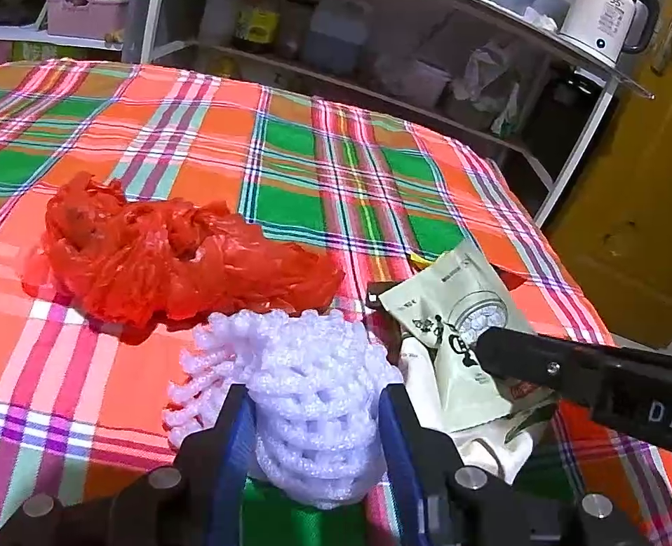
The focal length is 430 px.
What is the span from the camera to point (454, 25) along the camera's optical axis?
108.3cm

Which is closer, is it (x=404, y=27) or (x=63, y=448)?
(x=63, y=448)

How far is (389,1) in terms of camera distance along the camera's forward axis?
103.8cm

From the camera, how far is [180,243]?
145 millimetres

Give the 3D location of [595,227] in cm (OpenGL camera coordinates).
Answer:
(73.9, 13.3, -106.6)

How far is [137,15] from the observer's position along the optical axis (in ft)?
2.40

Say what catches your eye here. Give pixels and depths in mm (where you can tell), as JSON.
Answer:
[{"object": "white foam fruit net", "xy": [311, 389]}, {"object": "crumpled red plastic bag", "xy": [178, 263], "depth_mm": 146}, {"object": "kettle", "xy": [606, 10], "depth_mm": 639}]

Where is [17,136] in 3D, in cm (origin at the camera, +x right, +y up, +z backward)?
(-23.1, 10.2, -24.1)

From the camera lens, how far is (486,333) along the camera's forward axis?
17.0 centimetres

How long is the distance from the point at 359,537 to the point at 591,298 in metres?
1.36

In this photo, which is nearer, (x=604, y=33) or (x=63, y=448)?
(x=63, y=448)

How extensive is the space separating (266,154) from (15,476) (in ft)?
0.87

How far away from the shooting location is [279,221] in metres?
0.25

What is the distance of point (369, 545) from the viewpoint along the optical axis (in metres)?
0.12

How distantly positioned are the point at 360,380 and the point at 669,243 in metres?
1.42

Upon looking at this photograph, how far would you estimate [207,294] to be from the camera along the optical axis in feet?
0.51

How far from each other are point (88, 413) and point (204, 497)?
0.08m

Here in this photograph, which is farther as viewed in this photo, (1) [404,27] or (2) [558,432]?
(1) [404,27]
